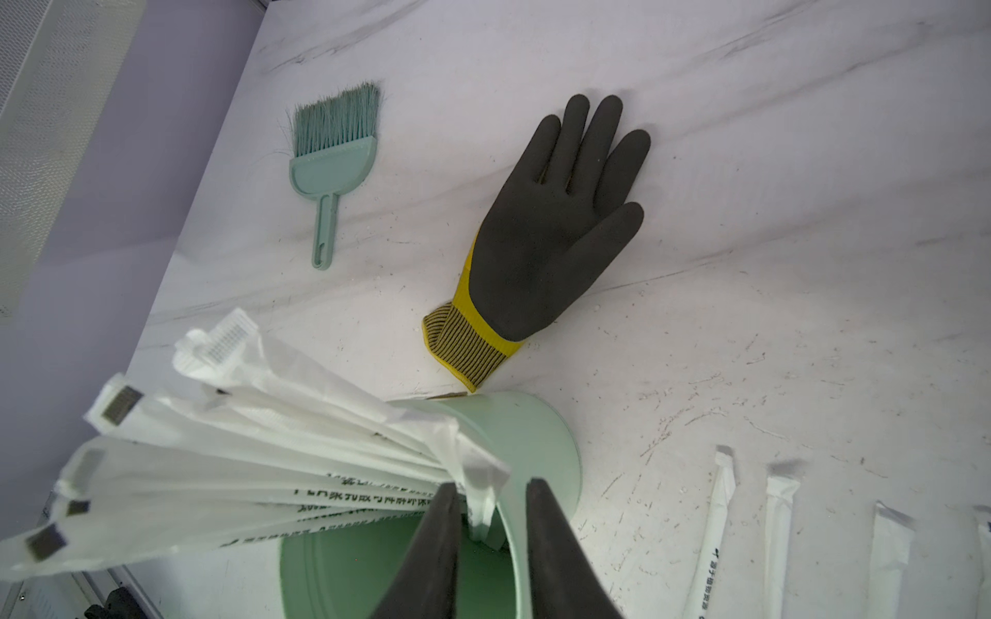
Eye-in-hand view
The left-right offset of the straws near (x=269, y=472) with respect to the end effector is 77 millimetres left.
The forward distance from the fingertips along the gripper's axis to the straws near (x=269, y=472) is 20 millimetres.
